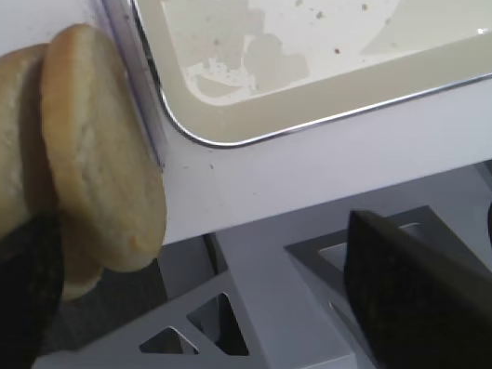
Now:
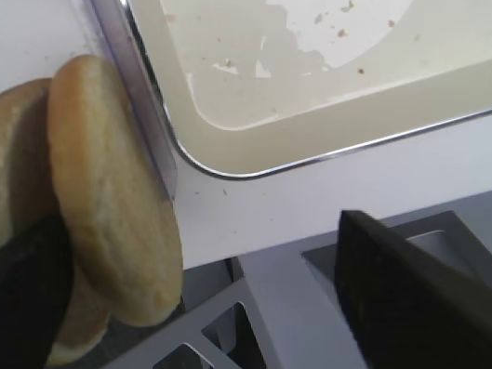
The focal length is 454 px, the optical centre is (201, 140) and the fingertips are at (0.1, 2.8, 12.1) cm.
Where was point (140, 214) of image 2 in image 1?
[124, 171]
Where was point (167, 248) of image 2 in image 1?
[150, 209]
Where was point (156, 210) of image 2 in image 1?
[142, 173]
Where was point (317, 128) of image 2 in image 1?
[297, 103]
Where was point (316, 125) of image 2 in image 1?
[297, 100]
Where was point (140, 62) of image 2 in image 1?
[137, 36]
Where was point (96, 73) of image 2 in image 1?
[88, 38]
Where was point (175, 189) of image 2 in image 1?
[165, 161]
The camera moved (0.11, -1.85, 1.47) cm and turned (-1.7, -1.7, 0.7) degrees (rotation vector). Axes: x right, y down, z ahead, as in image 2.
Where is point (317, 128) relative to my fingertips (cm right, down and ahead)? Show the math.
Same point in image 1: (297, 103)
Lens distortion: small
Corrected for the turn = (297, 103) rotated by (1.7, 1.7, -0.7) degrees = (311, 88)
Disparity in y = 88 - 128 = -40 px
Pixels from centre = 88 - 140 = -52 px
Depth = (focal length * move down - pixels from centre * move ahead) / disparity = (454 * (-1.85) - (-52) * 1.47) / (-40) = (-839.9 - (-76.44)) / (-40) = -763.46 / (-40) = 19.1 cm
Right of the camera = (x - centre x) * depth / focal length = (317 - 201) * 19.1 / 454 = 4.9 cm
Down from the camera = (y - centre y) * depth / focal length = (128 - 140) * 19.1 / 454 = -0.5 cm
From the fingertips = (right, down, depth) - fingertips = (4.9, -0.5, 19.1) - (0.1, 2.8, 12.1) = (4.8, -3.3, 7.0) cm
Is that point where the fingertips would close? no
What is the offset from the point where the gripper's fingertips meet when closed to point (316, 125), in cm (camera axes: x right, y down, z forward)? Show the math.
Same point in image 1: (297, 100)
Lens distortion: small
Corrected for the turn = (297, 100) rotated by (1.7, 1.7, -0.7) degrees = (311, 85)
Disparity in y = 85 - 125 = -40 px
Pixels from centre = 85 - 140 = -55 px
Depth = (focal length * move down - pixels from centre * move ahead) / disparity = (454 * (-1.85) - (-55) * 1.47) / (-40) = (-839.9 - (-80.85)) / (-40) = -759.05 / (-40) = 19.0 cm
Right of the camera = (x - centre x) * depth / focal length = (316 - 201) * 19.0 / 454 = 4.8 cm
Down from the camera = (y - centre y) * depth / focal length = (125 - 140) * 19.0 / 454 = -0.6 cm
From the fingertips = (right, down, depth) - fingertips = (4.8, -0.6, 19.0) - (0.1, 2.8, 12.1) = (4.7, -3.4, 6.9) cm
Is that point where the fingertips would close? no
